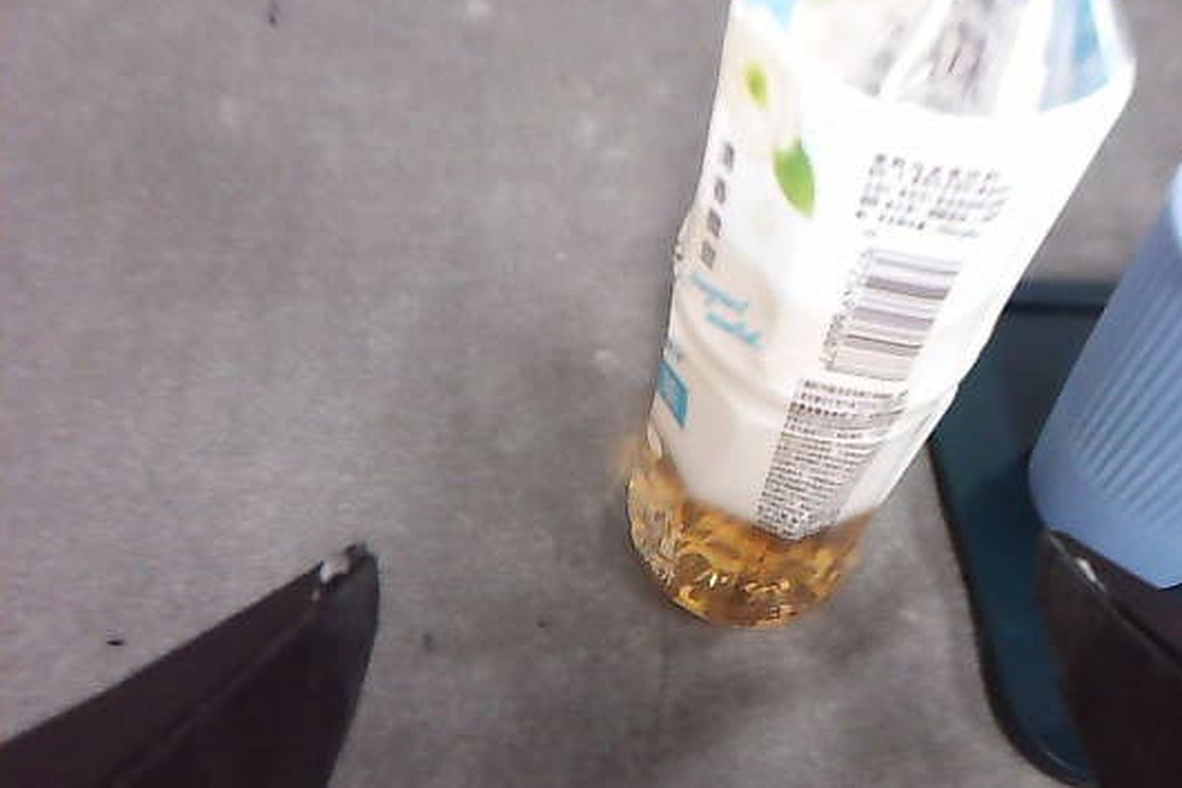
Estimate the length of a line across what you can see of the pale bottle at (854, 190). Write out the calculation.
Real span ≈ 5.9 cm
Opposite edges: (704, 157), (1047, 233)
Apparent span = √((1047 − 704)² + (233 − 157)²) = 351 px
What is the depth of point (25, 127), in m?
0.330
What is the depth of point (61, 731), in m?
0.081
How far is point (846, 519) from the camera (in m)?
0.226
